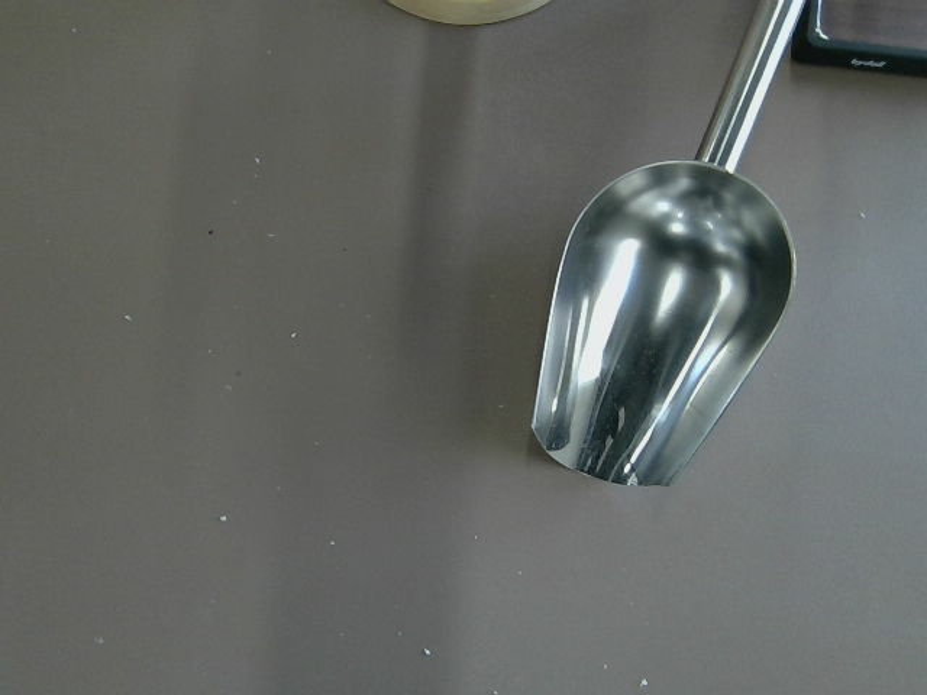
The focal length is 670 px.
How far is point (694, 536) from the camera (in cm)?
32.0
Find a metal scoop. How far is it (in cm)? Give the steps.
Position in the image: (674, 281)
Opposite edges: (601, 192), (791, 287)
Apparent size = √((791 − 601)² + (287 − 192)²) = 212 px
Physical size ≈ 9.1 cm
Distance from the camera = focal length × physical size / apparent size = 670 × 9.1 / 212 = 28.8 cm
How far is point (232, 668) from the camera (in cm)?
32.5
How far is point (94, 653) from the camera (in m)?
0.33
